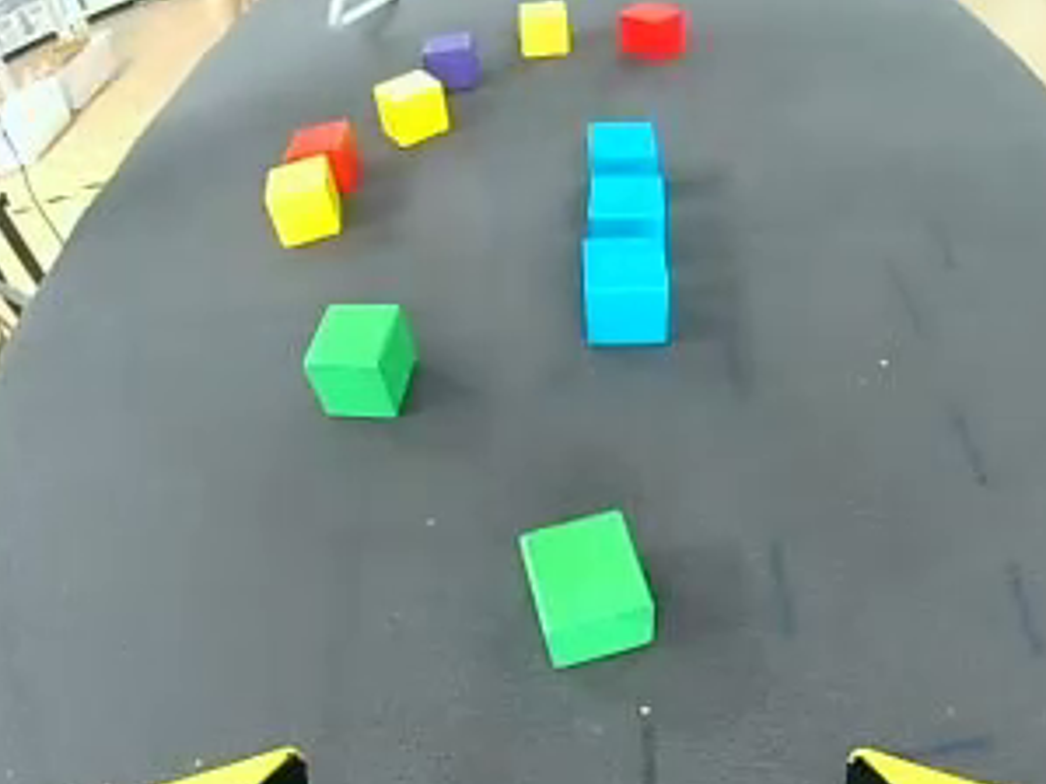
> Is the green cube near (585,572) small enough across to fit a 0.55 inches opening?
no
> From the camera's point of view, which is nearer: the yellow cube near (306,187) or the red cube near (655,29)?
yellow cube
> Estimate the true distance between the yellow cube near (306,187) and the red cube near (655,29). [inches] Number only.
9.7
